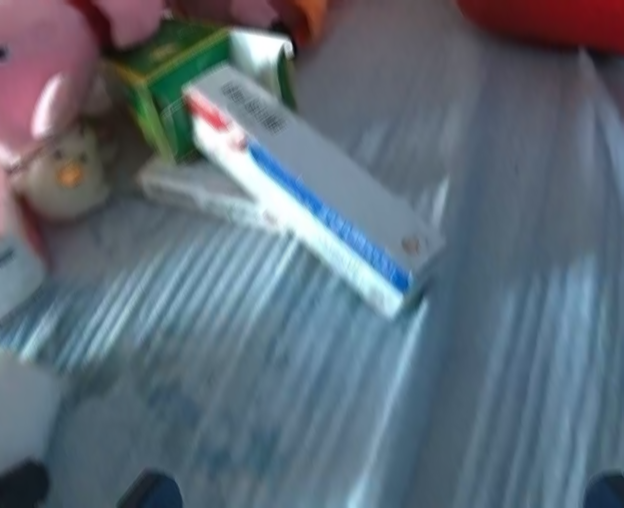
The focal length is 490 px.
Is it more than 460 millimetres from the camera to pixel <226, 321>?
No

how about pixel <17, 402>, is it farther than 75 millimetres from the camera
Yes

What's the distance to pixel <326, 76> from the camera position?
Roughly 289 millimetres.

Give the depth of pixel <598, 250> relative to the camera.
Roughly 186 millimetres.

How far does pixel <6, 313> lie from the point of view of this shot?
I'd say 232 millimetres.

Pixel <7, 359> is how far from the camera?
Looks like 184 millimetres.

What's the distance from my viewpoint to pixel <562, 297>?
Its depth is about 177 millimetres.

